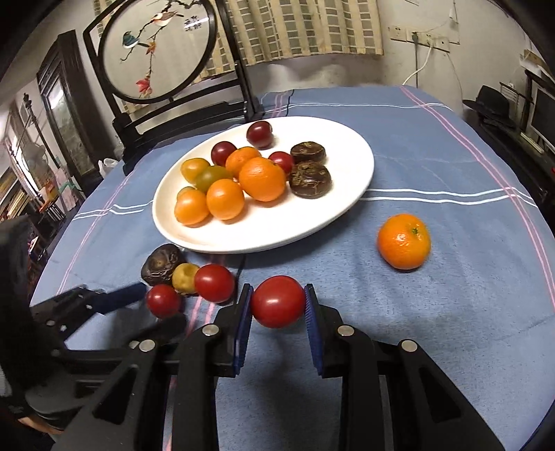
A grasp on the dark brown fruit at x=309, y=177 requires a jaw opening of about 1.6 inches.
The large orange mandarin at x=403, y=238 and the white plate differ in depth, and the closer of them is the large orange mandarin.
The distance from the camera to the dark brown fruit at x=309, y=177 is 7.7 inches.
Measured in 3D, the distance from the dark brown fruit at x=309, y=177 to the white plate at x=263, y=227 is 2.5 inches.
